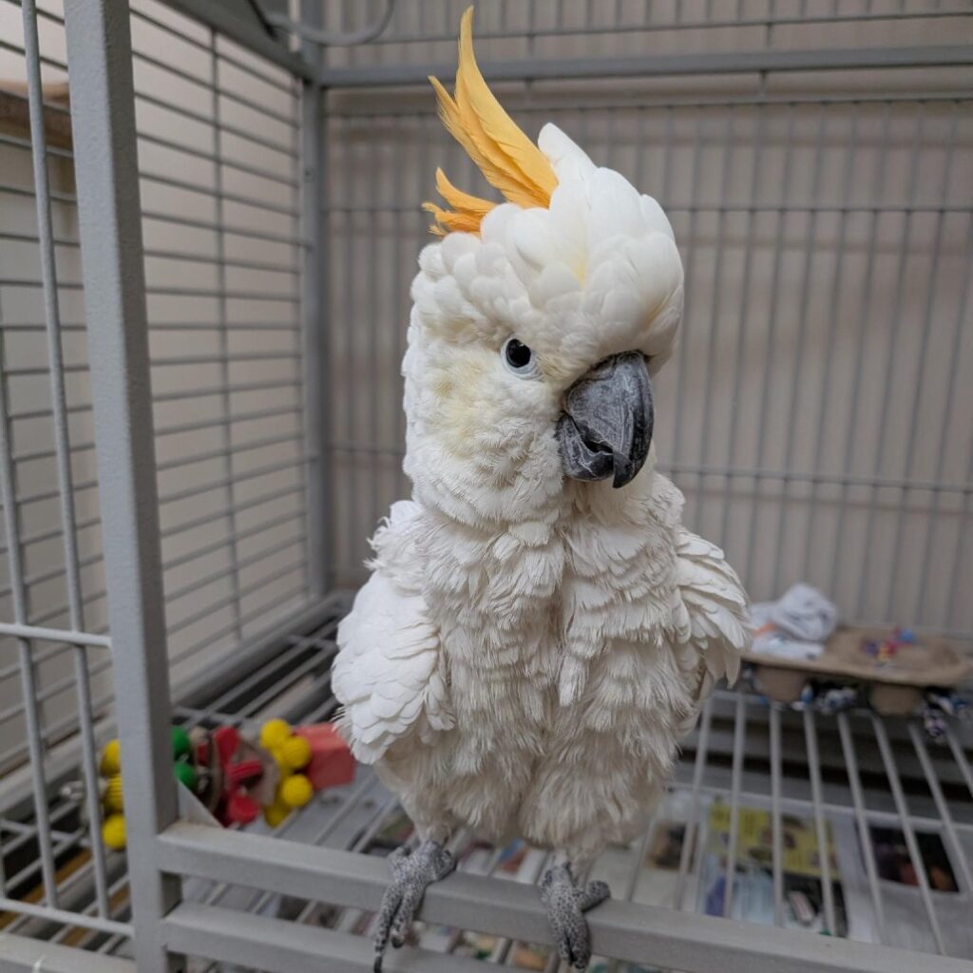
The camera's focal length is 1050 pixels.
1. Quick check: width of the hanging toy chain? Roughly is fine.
3 inches, roughly.
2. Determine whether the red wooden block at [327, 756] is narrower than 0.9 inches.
No.
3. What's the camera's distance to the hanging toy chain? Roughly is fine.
Looks like 31 inches.
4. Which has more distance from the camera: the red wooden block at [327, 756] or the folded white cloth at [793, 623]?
The farther one is the folded white cloth.
